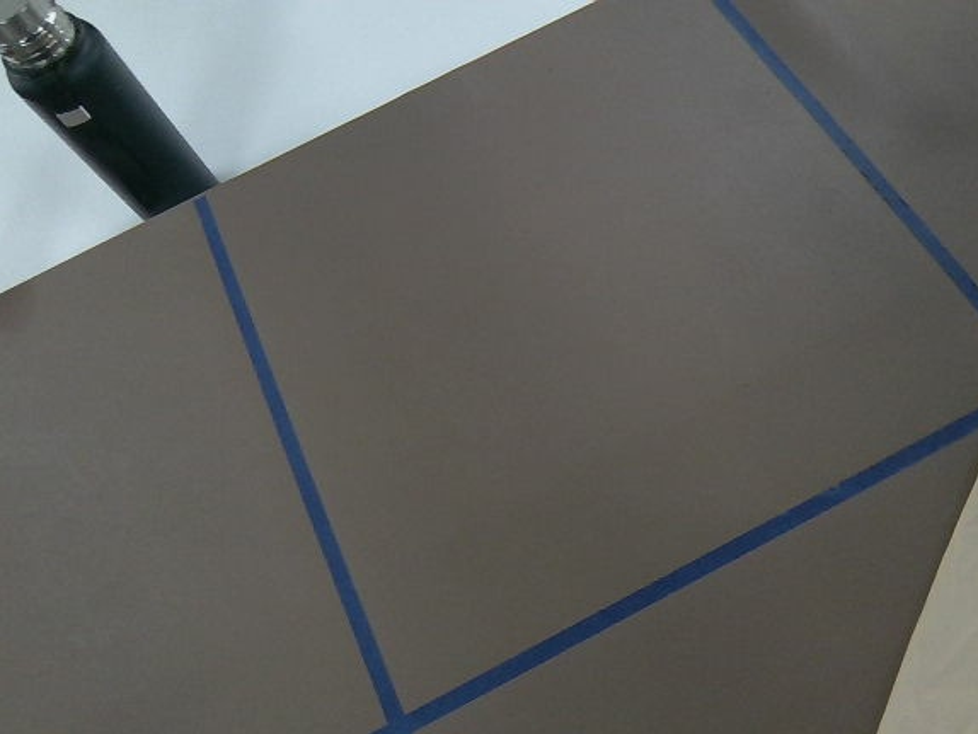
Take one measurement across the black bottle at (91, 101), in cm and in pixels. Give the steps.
Real size ≈ 6.8 cm
Edges: (58, 134), (126, 67)
Size in the image = √((126 − 58)² + (134 − 67)²) = 95 px
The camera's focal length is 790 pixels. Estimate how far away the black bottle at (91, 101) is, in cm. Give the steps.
Distance from the camera = focal length × real size / size in the image = 790 × 6.8 / 95 = 56.5 cm
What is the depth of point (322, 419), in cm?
49.6
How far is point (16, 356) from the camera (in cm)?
54.7
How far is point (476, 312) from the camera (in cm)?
50.8
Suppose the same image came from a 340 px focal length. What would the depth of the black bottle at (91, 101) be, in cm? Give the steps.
Distance from the camera = focal length × real size / size in the image = 340 × 6.8 / 95 = 24.3 cm
